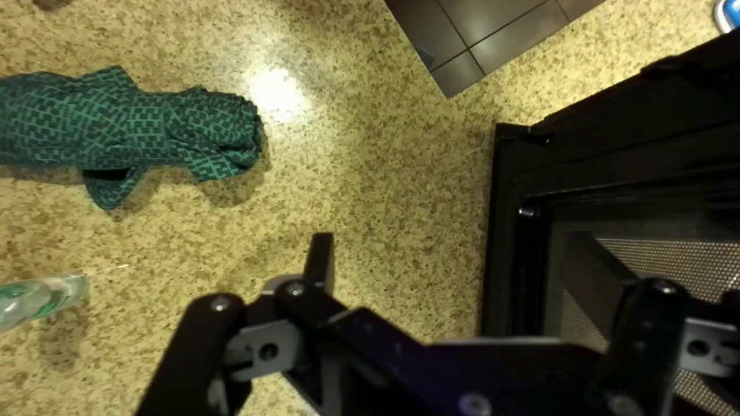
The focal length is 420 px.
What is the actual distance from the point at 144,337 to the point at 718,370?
1.212ft

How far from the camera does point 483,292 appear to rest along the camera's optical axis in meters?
0.38

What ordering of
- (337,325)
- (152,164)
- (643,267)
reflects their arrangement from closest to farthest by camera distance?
(337,325) → (643,267) → (152,164)

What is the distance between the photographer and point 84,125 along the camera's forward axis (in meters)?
0.29

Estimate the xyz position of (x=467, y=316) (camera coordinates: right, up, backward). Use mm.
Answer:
(87, -99, -390)

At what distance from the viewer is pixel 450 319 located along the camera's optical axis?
0.39 metres

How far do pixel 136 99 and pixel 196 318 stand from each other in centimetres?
26.2

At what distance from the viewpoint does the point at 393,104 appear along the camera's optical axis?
38.9 cm

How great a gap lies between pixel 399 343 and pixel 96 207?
13.70 inches

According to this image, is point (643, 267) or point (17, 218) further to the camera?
point (17, 218)

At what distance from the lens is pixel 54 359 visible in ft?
1.10

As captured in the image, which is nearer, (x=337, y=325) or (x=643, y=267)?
(x=337, y=325)

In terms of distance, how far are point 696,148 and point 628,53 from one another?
0.29 m

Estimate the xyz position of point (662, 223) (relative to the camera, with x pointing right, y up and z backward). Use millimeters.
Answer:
(155, -8, -227)

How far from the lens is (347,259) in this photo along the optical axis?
375mm

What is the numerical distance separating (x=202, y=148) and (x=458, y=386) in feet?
0.91

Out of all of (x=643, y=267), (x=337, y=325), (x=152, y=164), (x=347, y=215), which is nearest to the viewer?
(x=337, y=325)

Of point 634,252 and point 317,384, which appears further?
point 634,252

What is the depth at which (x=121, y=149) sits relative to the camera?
0.30 meters

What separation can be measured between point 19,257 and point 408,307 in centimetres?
31.9

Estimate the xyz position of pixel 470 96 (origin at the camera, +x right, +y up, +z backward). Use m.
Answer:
(0.092, 0.106, -0.401)

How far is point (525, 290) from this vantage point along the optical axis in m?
0.34

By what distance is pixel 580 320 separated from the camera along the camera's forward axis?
0.29 m
